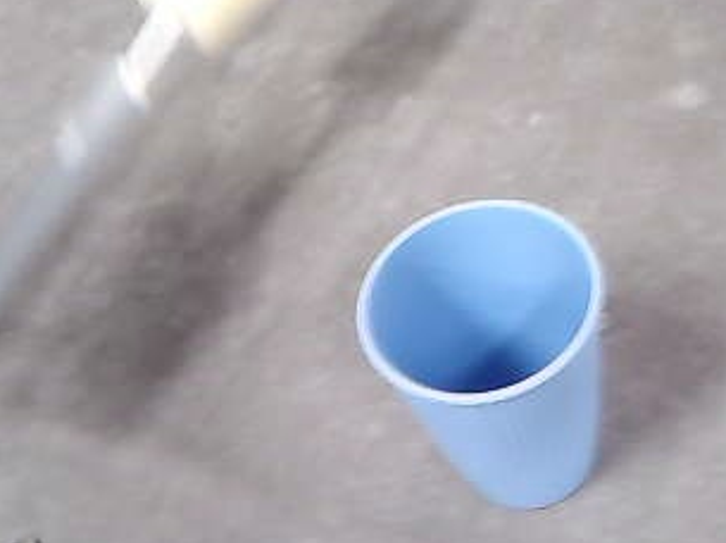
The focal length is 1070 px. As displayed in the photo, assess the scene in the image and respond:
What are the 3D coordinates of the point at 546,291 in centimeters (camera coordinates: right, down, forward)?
(6.6, 0.7, 38.5)

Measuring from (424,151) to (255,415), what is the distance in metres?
0.164

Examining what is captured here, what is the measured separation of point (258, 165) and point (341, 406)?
0.163 meters

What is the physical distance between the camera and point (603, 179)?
50.6 centimetres

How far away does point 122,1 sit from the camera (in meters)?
0.700

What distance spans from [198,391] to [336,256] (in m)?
0.093

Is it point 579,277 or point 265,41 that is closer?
point 579,277

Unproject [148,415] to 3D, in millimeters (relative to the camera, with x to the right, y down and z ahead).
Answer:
(-98, 66, 494)

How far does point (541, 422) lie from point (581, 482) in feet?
0.252

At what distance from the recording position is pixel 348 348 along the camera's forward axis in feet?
1.599

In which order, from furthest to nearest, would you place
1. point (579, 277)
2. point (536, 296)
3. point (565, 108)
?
point (565, 108), point (536, 296), point (579, 277)

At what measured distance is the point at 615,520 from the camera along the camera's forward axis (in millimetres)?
401

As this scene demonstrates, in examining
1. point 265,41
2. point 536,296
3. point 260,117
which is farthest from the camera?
point 265,41

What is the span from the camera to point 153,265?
55.1 centimetres

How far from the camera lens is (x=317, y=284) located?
51.5 centimetres

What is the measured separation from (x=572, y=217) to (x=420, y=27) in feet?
0.554

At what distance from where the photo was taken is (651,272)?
1.530 ft

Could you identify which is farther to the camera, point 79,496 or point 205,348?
point 205,348

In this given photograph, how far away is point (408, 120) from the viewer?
0.566 meters

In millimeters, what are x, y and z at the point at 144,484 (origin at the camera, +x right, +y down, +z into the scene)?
(-96, 94, 472)

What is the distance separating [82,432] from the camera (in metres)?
0.499

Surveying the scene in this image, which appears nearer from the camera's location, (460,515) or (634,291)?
(460,515)

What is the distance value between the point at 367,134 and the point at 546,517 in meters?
0.240
